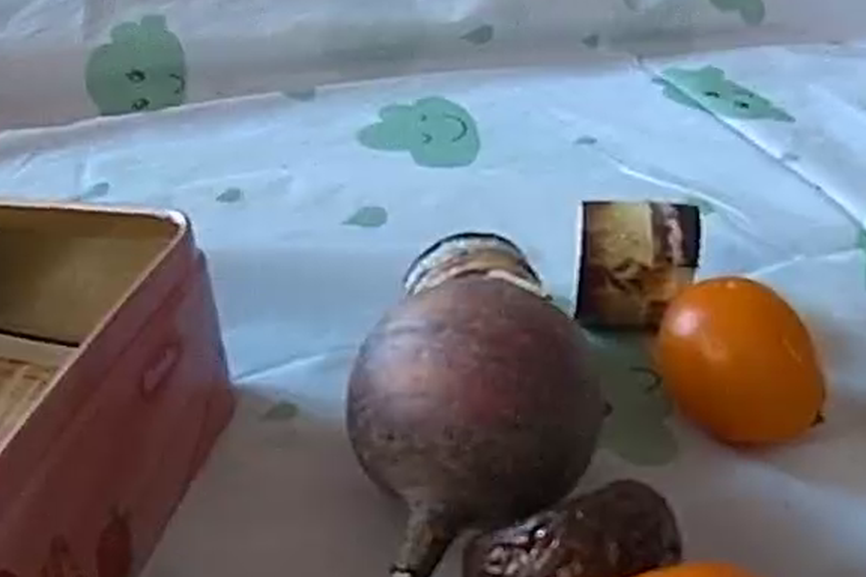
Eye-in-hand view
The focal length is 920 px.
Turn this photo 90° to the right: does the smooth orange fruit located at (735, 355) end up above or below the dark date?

below

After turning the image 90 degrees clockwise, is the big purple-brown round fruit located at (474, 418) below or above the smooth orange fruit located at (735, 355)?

above

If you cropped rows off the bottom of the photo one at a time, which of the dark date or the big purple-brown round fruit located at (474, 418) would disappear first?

the dark date

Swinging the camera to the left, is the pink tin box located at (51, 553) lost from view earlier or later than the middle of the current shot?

later

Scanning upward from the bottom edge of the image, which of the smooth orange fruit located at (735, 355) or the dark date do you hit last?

the smooth orange fruit

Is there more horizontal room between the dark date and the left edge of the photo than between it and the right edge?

yes

